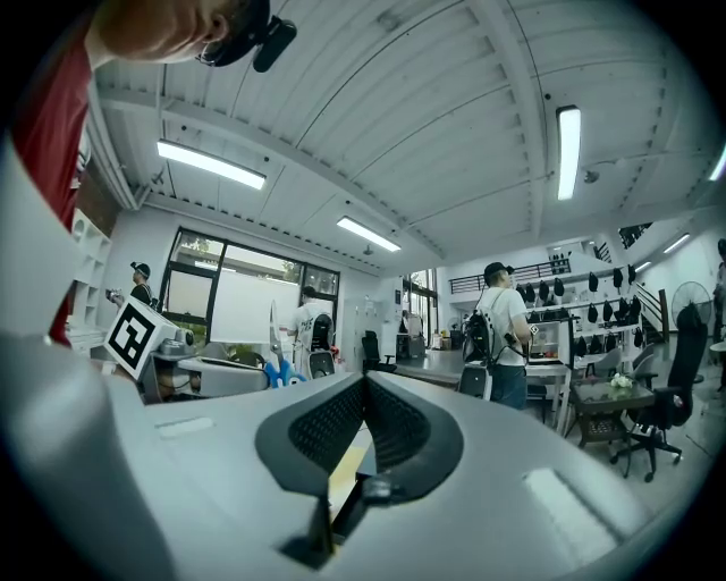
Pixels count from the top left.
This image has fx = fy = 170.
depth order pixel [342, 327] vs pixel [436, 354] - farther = pixel [436, 354]
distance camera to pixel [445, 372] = 9.7ft
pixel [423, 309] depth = 18.4ft
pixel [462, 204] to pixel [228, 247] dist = 12.5ft
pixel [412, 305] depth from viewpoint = 17.6ft
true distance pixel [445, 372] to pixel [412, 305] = 8.7ft
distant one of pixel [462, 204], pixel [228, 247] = pixel [228, 247]
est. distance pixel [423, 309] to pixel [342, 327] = 10.4ft
